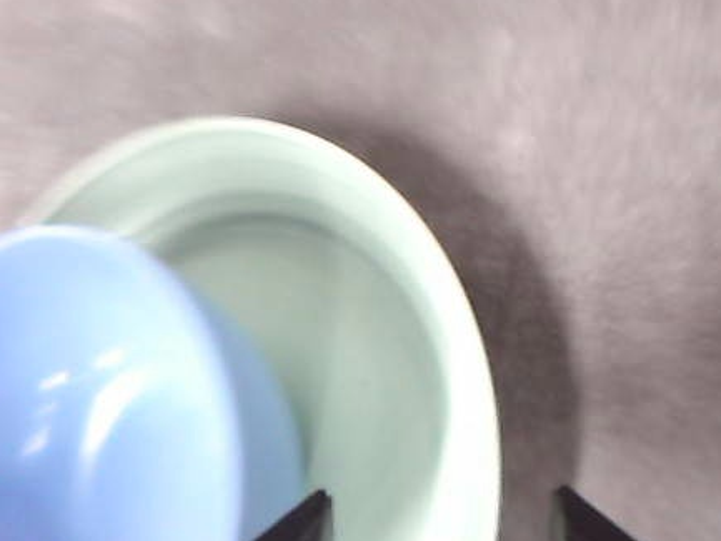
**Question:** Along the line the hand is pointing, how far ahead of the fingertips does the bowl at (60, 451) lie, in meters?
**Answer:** 0.098 m

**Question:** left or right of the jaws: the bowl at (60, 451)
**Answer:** Left

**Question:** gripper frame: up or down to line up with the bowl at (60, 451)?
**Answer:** Down

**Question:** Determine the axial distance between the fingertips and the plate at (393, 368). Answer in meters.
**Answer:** 0.078 m

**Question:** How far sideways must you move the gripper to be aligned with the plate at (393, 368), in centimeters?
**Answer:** Left by 1.3 cm

